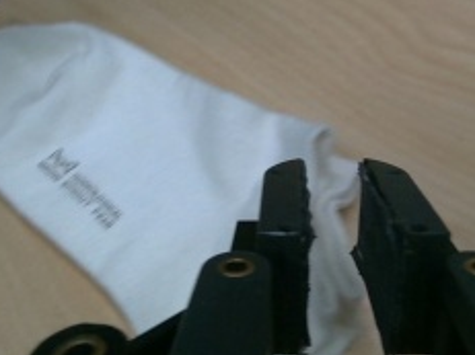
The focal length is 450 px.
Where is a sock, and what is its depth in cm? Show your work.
Pixel: (122, 152)
Edges: (109, 293), (217, 88)
Span in the image = √((217 − 109)² + (293 − 88)²) = 232 px
Actual span ≈ 8.6 cm
Depth = focal length × actual span / span in the image = 450 × 8.6 / 232 = 16.7 cm
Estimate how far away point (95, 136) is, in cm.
17.8
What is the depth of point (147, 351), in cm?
6.2
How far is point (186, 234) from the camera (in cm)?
15.2
